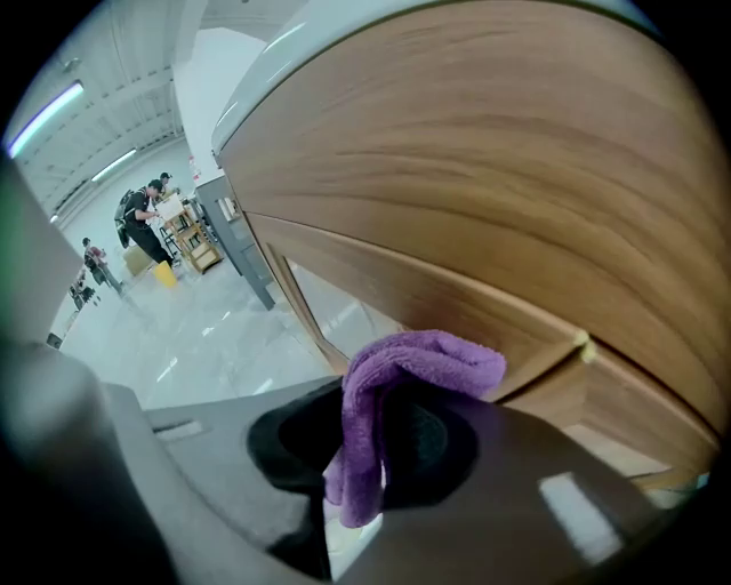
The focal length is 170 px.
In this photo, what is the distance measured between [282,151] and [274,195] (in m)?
0.054

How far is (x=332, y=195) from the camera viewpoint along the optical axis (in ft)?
0.261

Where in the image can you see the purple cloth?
[417, 363]

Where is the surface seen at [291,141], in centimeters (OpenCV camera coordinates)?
(-4.0, -8.0, 7.0)

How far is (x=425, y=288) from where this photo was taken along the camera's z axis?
0.256 feet

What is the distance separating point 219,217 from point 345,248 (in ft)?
2.874

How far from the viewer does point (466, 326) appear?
0.075 metres

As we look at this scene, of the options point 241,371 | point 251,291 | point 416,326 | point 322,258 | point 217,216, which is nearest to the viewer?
point 416,326

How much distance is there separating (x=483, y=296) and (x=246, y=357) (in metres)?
1.061

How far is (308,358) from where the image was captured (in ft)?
2.515

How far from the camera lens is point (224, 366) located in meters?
0.742

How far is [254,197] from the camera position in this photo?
133mm

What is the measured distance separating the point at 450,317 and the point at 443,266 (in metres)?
0.027

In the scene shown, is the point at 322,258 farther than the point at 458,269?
Yes

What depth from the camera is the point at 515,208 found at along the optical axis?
0.120 feet

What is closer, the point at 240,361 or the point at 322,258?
the point at 322,258

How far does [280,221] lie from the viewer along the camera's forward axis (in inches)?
5.12

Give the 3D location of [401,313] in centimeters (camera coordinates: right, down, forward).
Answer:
(2.3, 1.5, 11.2)
